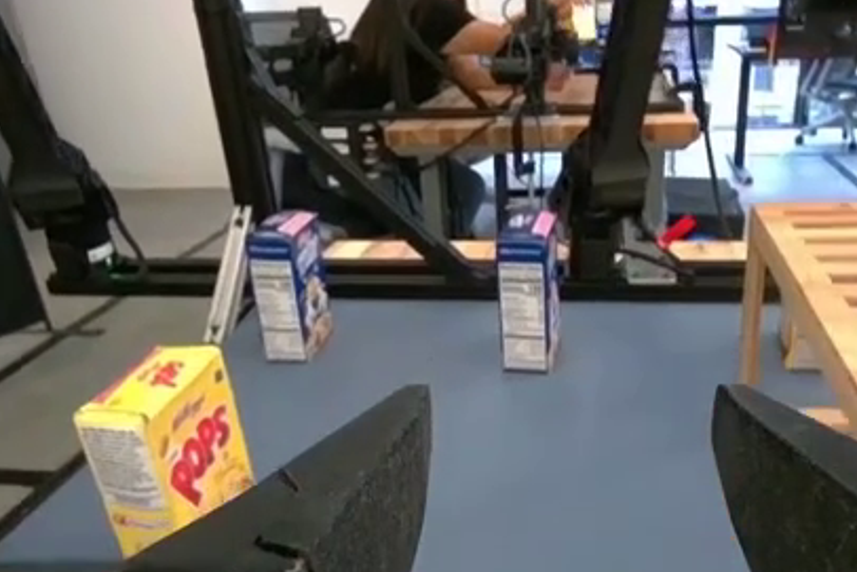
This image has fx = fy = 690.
Which way should I slide the picture under the crop box to centre the blue box seen at (286, 267), right or left?
Answer:
right
Suppose the yellow box seen at (159, 425) gets bumped rightward in the photo. Does that move it toward the centre?
Answer:
yes
